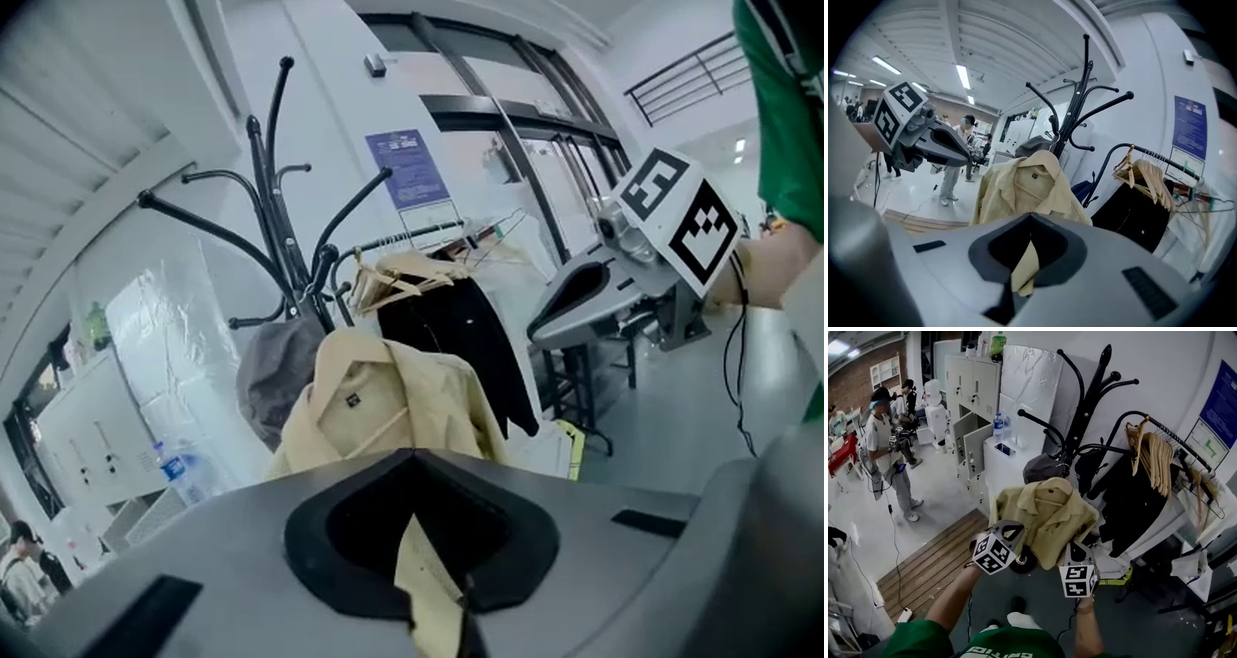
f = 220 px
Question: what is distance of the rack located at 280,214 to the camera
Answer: About 303 mm

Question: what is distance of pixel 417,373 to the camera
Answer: About 323 mm

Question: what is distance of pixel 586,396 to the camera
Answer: About 1190 mm

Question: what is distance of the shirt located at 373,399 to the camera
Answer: About 307 mm

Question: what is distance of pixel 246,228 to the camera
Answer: About 812 mm

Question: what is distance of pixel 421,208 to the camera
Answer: About 1014 mm

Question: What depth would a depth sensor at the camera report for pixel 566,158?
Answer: About 1770 mm

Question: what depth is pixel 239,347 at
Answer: About 460 mm

